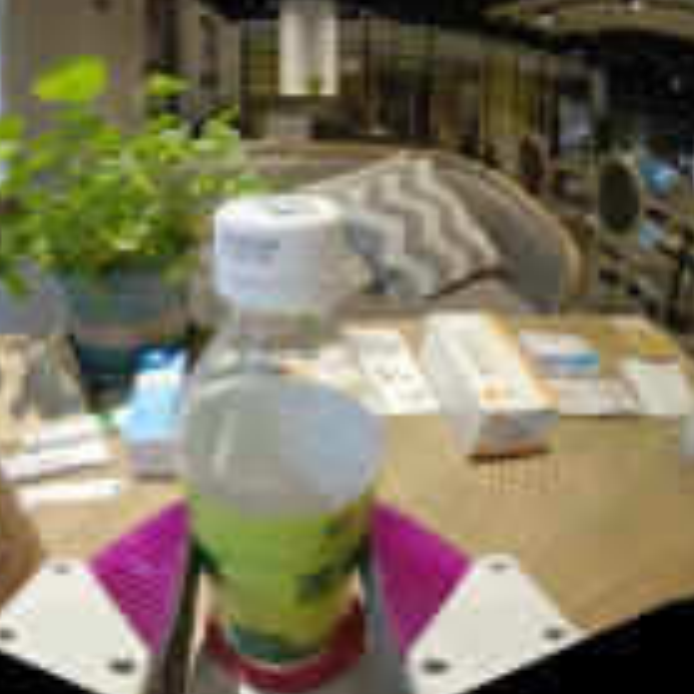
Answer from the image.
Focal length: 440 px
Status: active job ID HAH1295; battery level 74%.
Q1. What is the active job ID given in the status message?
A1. The active job ID is HAH1295.

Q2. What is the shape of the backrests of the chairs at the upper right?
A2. Rounded, roughly oval

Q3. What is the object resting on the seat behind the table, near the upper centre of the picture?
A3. It is a cushion with a zigzag pattern.

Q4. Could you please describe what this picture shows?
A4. A gripper with magenta fingers is positioned around a clear bottle at a wooden table holding several small boxes and a plant, with a cushioned seat and chairs in the background.

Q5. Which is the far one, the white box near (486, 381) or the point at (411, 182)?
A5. the point at (411, 182)

